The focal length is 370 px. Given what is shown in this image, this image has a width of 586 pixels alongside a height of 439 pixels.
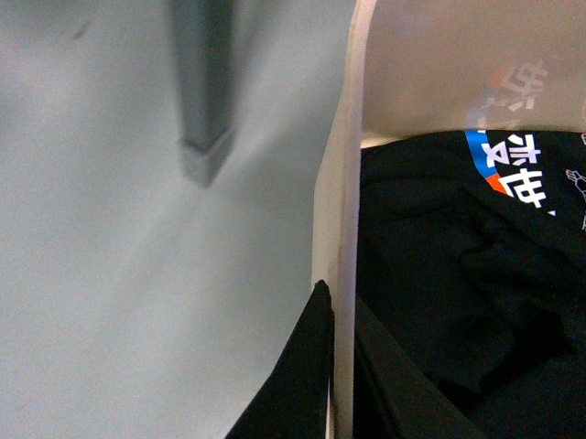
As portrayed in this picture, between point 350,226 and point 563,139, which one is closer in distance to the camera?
point 350,226

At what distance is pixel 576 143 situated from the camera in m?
0.241

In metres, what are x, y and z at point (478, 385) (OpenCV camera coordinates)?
(0.113, 0.098, 0.221)

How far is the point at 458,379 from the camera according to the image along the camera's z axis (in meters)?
0.221

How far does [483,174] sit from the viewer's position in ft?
0.788

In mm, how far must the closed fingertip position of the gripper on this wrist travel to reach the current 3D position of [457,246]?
168

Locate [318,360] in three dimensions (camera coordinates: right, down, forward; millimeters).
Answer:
(5, 25, 68)

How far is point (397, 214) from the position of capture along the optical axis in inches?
9.41

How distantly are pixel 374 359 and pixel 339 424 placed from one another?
1.6 cm

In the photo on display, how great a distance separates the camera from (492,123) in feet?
0.772

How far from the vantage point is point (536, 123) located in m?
0.235

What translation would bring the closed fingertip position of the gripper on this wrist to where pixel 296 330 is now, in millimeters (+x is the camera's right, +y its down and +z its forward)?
(-10, 3, -27)

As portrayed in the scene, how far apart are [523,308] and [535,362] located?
0.110ft

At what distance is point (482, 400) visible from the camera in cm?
22.2

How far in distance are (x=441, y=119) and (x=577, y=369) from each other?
17.2cm

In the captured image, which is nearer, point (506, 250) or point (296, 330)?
point (296, 330)

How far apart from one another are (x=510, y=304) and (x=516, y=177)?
83 millimetres

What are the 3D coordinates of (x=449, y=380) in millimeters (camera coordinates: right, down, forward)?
(96, 95, 222)

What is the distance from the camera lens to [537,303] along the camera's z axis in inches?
9.04

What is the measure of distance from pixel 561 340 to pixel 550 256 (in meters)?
0.052

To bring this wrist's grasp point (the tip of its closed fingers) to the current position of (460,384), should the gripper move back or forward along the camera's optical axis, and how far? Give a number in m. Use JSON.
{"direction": "forward", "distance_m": 0.119}

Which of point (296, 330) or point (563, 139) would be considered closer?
point (296, 330)

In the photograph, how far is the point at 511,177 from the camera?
0.240 metres

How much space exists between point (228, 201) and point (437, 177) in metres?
0.168

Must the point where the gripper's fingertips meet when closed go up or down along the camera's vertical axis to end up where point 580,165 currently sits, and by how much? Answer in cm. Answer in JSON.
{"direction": "up", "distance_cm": 5.7}
